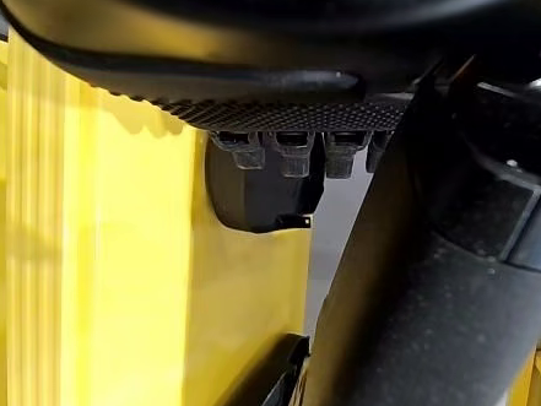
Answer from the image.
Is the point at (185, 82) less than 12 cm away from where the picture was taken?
Yes.
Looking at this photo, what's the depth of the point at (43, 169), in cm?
23.9 cm.
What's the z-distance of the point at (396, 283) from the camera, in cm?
6.3 cm.
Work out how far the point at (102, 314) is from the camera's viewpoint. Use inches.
10.3 in.
